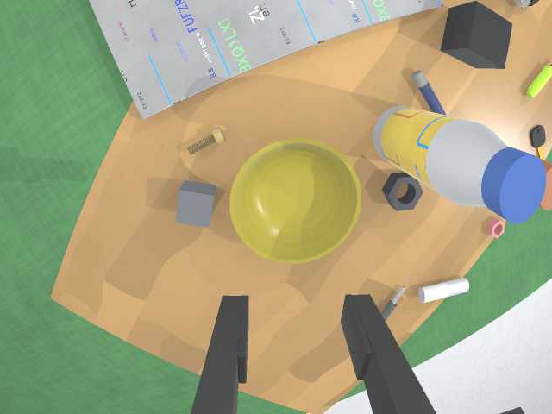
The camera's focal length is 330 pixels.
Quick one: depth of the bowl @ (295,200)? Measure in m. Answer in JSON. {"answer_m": 0.239}
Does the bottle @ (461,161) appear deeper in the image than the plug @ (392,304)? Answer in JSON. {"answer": false}
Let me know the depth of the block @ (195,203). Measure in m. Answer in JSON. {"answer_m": 0.213}
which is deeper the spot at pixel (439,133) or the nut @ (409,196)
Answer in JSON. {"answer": "nut @ (409,196)"}
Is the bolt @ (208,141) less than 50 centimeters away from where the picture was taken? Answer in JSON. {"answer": true}
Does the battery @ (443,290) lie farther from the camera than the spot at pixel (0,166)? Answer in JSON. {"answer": true}
